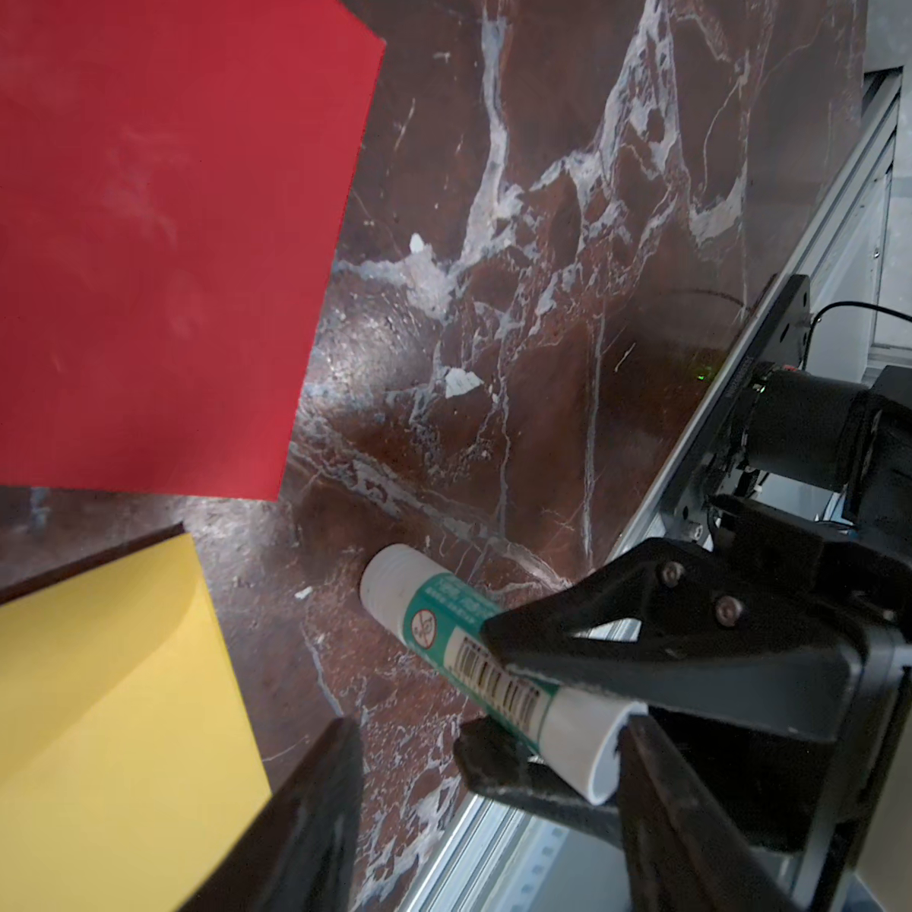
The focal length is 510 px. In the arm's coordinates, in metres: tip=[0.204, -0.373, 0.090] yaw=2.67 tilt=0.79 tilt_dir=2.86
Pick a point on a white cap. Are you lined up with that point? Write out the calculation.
White cap: pixel (582, 723)
Where the gripper would land if it went straight down: (300, 575)
Offset right in the picture ≈ 0.022 m
Offset up in the picture ≈ -0.008 m
Picture right, in the arm's axes = (cos(yaw), sin(yaw)) = (cos(2.67), sin(2.67)) = (-0.891, 0.454)
Picture up, in the arm's axes = (-sin(yaw), cos(yaw)) = (-0.454, -0.891)
Move = offset right · picture right + offset up · picture up = 0.022 · (-0.891, 0.454) + (-0.008) · (-0.454, -0.891) = (-0.016, 0.017) m
Goal = tip + move = (0.204, -0.373) + (-0.016, 0.017) = (0.188, -0.356) m
Distance to move = √((-0.016)² + 0.017²) = 0.023 m
Lined up (within 0.02 m)? 0.023 ≥ 0.02, so no
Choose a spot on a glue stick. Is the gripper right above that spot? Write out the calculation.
Glue stick: pixel (435, 612)
Where the gripper would land if it went straight down: (300, 575)
Offset right in the picture ≈ 0.022 m
Offset up in the picture ≈ -0.007 m
Picture right, in the arm's axes = (cos(yaw), sin(yaw)) = (cos(2.67), sin(2.67)) = (-0.891, 0.454)
Picture up, in the arm's axes = (-sin(yaw), cos(yaw)) = (-0.454, -0.891)
Move = offset right · picture right + offset up · picture up = 0.022 · (-0.891, 0.454) + (-0.007) · (-0.454, -0.891) = (-0.016, 0.016) m
Goal = tip + move = (0.204, -0.373) + (-0.016, 0.016) = (0.188, -0.357) m
Distance to move = √((-0.016)² + 0.016²) = 0.023 m
Lined up (within 0.02 m)? 0.023 ≥ 0.02, so no
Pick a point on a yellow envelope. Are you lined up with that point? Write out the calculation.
Yellow envelope: pixel (30, 761)
Where the gripper would land if it went straight down: (300, 575)
Offset right in the picture ≈ -0.063 m
Offset up in the picture ≈ -0.014 m
Picture right, in the arm's axes = (cos(yaw), sin(yaw)) = (cos(2.67), sin(2.67)) = (-0.891, 0.454)
Picture up, in the arm's axes = (-sin(yaw), cos(yaw)) = (-0.454, -0.891)
Move = offset right · picture right + offset up · picture up = -0.063 · (-0.891, 0.454) + (-0.014) · (-0.454, -0.891) = (0.062, -0.016) m
Goal = tip + move = (0.204, -0.373) + (0.062, -0.016) = (0.266, -0.389) m
Distance to move = √(0.062² + (-0.016)²) = 0.064 m
Lined up (within 0.02 m)? 0.064 ≥ 0.02, so no
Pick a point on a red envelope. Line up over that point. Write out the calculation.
Red envelope: pixel (55, 185)
Where the gripper would land if it went straight down: (300, 575)
Offset right in the picture ≈ -0.036 m
Offset up in the picture ≈ 0.092 m
Picture right, in the arm's axes = (cos(yaw), sin(yaw)) = (cos(2.67), sin(2.67)) = (-0.891, 0.454)
Picture up, in the arm's axes = (-sin(yaw), cos(yaw)) = (-0.454, -0.891)
Move = offset right · picture right + offset up · picture up = -0.036 · (-0.891, 0.454) + 0.092 · (-0.454, -0.891) = (-0.010, -0.098) m
Goal = tip + move = (0.204, -0.373) + (-0.010, -0.098) = (0.194, -0.471) m
Distance to move = √((-0.010)² + (-0.098)²) = 0.099 m
Lined up already (within 0.02 m)? 0.099 ≥ 0.02, so no
